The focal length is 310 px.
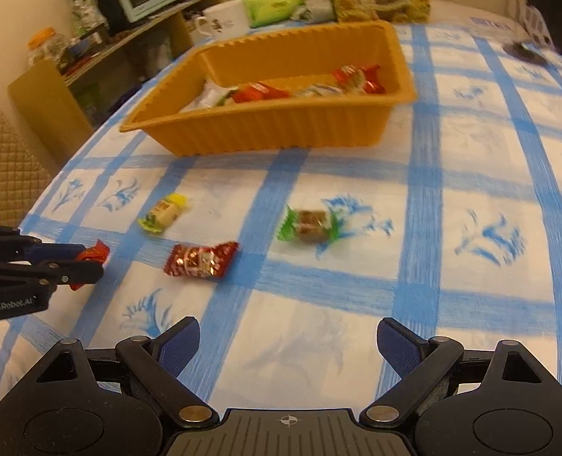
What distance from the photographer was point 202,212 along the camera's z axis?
271 millimetres

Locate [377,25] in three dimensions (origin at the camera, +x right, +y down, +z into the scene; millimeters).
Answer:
(117, -252, 323)

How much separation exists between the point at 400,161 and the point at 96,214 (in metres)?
0.32

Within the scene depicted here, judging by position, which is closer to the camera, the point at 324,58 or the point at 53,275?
the point at 53,275

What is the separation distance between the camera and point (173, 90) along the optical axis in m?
0.35

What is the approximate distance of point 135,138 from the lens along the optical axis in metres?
0.40

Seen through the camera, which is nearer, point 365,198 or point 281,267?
point 281,267

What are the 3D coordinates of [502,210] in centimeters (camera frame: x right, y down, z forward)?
(17.1, -1.6, 20.4)

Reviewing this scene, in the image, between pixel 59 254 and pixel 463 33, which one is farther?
pixel 463 33

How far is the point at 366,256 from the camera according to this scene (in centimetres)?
20.9

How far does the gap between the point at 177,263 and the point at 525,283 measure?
0.804 feet

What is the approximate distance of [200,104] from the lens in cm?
35.5

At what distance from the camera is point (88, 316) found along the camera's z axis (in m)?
0.23

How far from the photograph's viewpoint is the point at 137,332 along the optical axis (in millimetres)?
210

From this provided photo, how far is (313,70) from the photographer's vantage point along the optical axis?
38.4cm

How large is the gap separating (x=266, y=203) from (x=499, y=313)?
0.629 feet

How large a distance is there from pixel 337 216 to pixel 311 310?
76mm

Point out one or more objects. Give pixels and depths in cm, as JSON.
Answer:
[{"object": "counter", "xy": [481, 301], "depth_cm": 16.9}]
